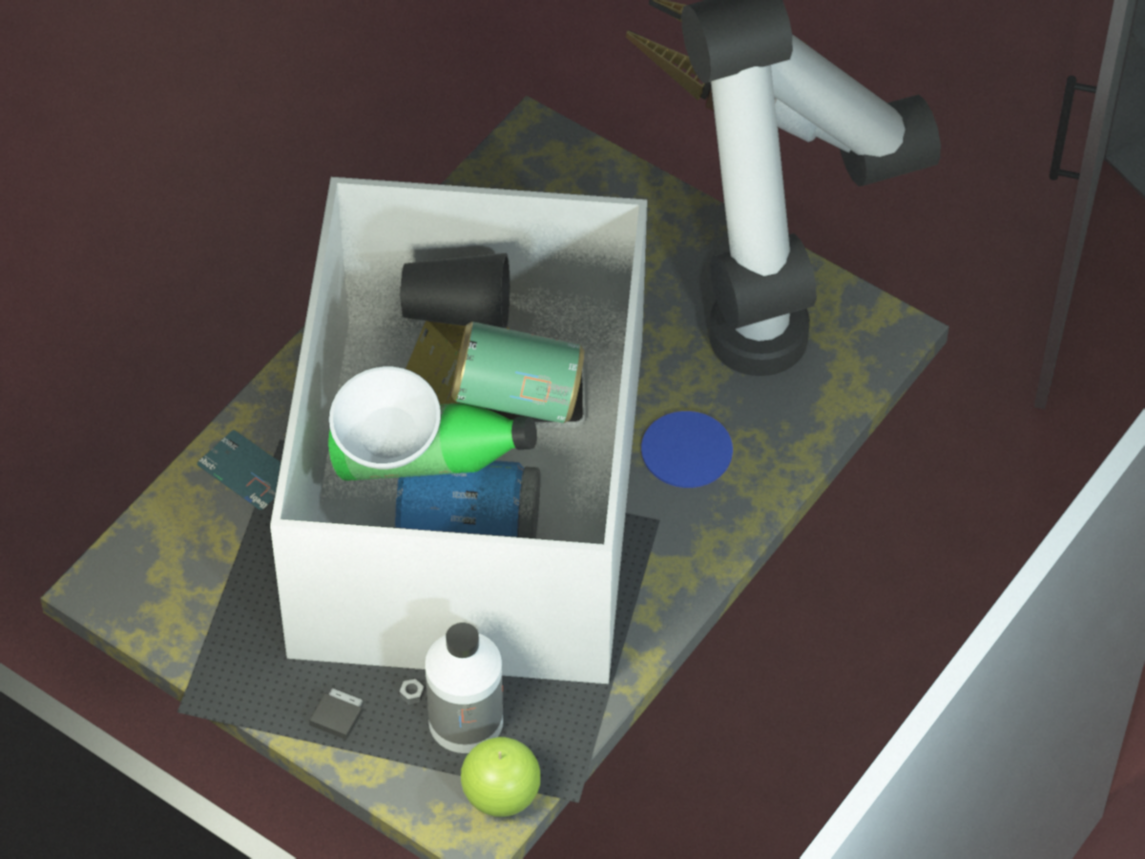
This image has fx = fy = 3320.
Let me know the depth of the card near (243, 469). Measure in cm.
Around 322 centimeters.

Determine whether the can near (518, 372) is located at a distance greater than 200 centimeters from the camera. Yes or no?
Yes.

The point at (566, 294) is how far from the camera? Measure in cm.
Around 325 centimeters.

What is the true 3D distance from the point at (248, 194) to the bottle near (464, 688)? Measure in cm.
Around 154 centimeters.

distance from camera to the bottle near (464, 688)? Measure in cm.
Around 295 centimeters.

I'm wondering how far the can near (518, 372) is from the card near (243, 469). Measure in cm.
Around 36 centimeters.

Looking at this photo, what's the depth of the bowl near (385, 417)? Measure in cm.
Around 306 centimeters.

